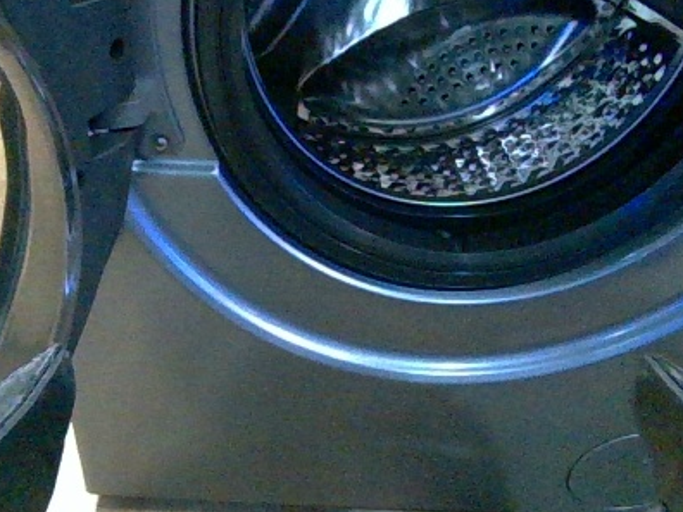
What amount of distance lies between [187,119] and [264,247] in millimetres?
109

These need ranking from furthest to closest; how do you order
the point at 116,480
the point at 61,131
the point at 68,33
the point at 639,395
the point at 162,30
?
the point at 116,480 > the point at 162,30 > the point at 68,33 > the point at 61,131 > the point at 639,395

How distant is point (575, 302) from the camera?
0.526 meters

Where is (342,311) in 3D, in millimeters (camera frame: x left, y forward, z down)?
(0, 524, 41)

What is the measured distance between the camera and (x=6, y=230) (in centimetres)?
31.3

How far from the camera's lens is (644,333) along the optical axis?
536 millimetres

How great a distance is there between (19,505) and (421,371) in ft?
1.577

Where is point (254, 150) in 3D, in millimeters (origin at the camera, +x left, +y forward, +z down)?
(59, 459, -71)

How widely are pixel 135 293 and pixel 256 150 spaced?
0.480 feet

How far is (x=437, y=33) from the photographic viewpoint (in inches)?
32.53

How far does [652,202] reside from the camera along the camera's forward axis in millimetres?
501

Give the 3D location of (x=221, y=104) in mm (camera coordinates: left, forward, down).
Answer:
(76, 432, -97)

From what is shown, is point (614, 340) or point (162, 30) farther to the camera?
point (614, 340)

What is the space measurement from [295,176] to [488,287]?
168mm

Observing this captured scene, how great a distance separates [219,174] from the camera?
452 millimetres

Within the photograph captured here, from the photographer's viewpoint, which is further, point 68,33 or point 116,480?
point 116,480

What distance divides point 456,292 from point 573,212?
10.7 centimetres

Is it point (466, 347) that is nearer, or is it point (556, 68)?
point (466, 347)

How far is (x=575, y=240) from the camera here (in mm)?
516

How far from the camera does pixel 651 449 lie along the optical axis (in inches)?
3.96

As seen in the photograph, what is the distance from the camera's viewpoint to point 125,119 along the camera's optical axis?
39.4cm

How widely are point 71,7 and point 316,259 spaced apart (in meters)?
0.250

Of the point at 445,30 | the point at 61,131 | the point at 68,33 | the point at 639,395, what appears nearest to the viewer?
the point at 639,395
